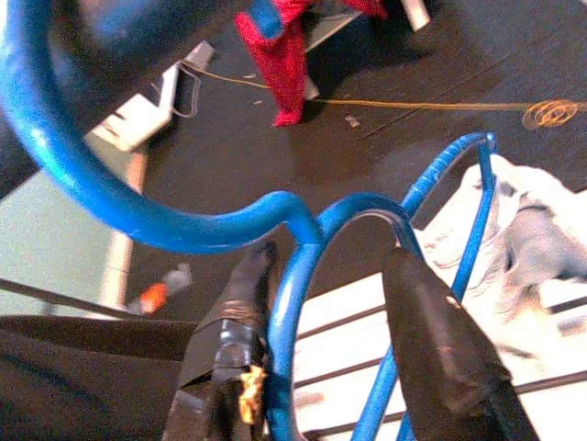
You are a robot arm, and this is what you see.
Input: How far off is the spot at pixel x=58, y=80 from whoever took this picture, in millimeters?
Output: 65 millimeters
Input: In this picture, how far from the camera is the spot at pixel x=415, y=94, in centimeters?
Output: 112.1 centimeters
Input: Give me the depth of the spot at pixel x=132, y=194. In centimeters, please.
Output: 7.6 centimeters
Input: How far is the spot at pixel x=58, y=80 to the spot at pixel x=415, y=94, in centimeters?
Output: 118.7 centimeters
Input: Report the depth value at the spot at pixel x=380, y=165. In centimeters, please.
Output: 109.4 centimeters
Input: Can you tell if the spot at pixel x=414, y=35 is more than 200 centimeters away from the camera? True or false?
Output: False
